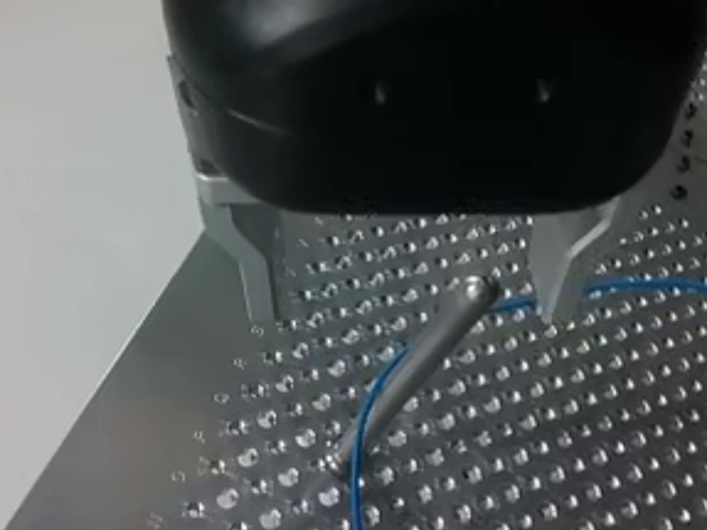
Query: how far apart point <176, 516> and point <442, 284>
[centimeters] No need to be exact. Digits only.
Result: 19
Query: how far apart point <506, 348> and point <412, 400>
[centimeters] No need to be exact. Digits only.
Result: 7
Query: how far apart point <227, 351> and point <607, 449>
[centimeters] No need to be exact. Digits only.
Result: 20
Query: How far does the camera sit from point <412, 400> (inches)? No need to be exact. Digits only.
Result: 15
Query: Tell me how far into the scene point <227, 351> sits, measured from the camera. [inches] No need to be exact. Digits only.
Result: 14
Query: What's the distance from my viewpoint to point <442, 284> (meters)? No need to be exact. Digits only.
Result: 0.41
